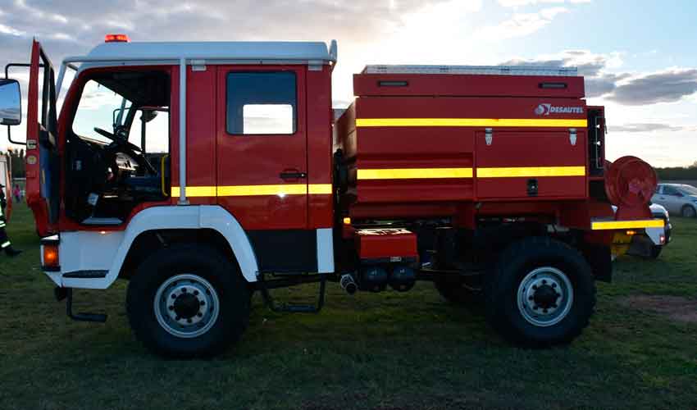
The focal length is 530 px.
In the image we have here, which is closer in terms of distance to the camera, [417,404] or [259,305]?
[417,404]

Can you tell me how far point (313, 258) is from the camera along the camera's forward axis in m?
4.82

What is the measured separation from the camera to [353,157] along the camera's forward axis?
4.84 meters

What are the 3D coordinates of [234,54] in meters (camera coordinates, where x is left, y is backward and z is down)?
(1.01, -4.67, -1.33)

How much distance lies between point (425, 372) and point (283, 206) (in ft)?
6.20

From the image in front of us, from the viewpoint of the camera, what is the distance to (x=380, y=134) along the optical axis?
4688mm

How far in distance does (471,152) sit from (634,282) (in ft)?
16.6

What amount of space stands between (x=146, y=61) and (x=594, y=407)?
4549mm

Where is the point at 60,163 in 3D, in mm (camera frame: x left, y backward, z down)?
(2603, -4766, -374)

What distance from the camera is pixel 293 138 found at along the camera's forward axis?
469 centimetres

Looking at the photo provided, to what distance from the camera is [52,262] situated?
4715mm

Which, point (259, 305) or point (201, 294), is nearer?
point (201, 294)

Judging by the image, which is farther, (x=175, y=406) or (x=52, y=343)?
(x=52, y=343)

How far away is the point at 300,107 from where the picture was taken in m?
4.72

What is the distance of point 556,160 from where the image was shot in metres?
4.97

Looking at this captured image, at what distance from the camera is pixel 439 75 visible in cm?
484

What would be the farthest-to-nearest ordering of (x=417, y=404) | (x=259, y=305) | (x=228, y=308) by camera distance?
(x=259, y=305) > (x=228, y=308) > (x=417, y=404)

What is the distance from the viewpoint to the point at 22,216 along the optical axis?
23.5 m

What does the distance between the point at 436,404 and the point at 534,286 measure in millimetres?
1847

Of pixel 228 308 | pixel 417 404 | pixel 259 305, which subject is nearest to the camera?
pixel 417 404

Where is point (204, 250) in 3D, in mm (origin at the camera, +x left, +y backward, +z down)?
(1280, -4695, 405)

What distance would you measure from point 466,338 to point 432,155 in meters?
1.97

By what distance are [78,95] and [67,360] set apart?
2.40 meters
